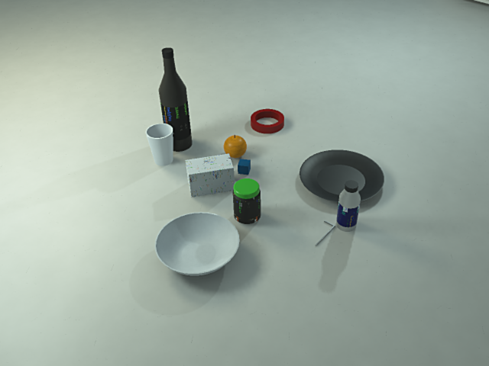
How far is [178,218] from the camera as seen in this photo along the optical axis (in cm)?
124.3

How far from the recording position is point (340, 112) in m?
1.662

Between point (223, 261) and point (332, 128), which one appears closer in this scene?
point (223, 261)

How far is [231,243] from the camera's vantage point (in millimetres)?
1207

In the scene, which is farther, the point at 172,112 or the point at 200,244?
the point at 172,112

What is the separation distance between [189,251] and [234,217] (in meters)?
0.148

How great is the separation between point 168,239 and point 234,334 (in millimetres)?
291

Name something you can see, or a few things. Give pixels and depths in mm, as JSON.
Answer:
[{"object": "bottle", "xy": [348, 207], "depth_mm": 1205}]

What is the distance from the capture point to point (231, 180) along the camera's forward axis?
53.50 inches

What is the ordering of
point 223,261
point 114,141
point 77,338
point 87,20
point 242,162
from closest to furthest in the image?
point 77,338 → point 223,261 → point 242,162 → point 114,141 → point 87,20

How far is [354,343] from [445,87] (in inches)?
42.63

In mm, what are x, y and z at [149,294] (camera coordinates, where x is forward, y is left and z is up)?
(1127, 205, -241)

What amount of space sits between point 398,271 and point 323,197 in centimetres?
27.0

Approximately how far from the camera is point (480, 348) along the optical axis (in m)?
1.009

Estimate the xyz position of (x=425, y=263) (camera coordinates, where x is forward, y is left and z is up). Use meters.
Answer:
(1.175, -0.408, -0.181)

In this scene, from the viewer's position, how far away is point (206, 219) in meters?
1.255

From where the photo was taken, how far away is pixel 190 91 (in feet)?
5.852

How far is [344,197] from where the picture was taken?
3.946 feet
